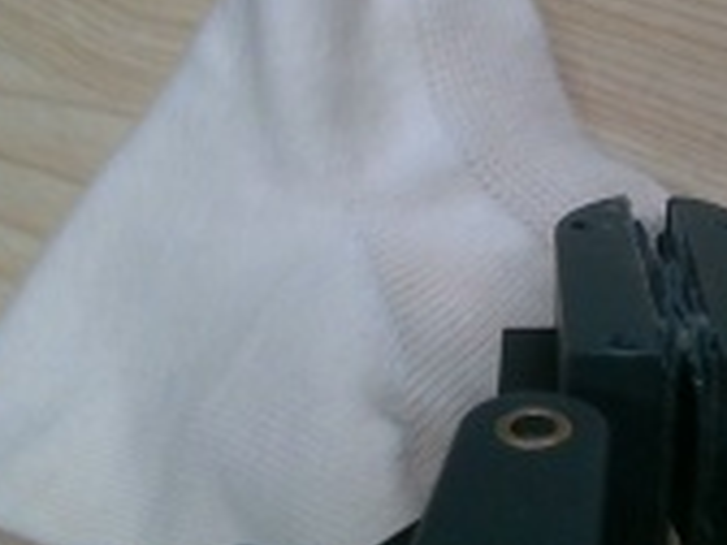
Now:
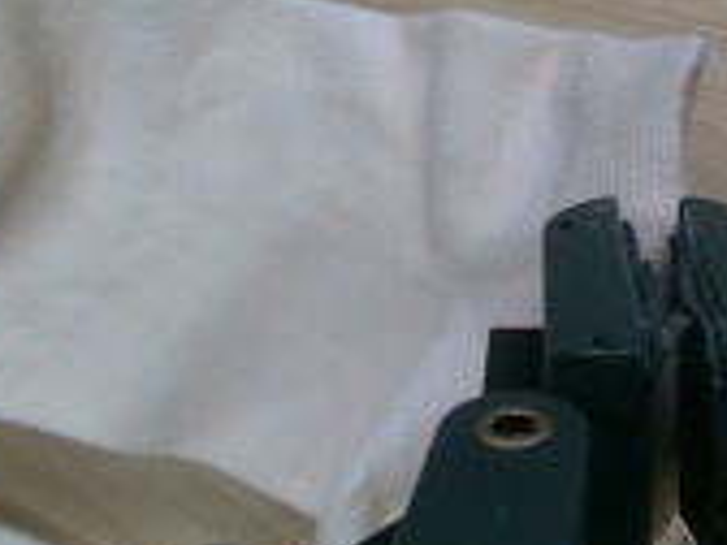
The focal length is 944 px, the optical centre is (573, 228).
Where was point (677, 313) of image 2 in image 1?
on the gripper
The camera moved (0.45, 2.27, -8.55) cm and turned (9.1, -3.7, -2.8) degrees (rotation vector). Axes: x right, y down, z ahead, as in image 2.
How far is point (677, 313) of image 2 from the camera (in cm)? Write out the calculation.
In image 1: it moves with the camera, so can't triangulate
Estimated depth ~ 9.1 cm
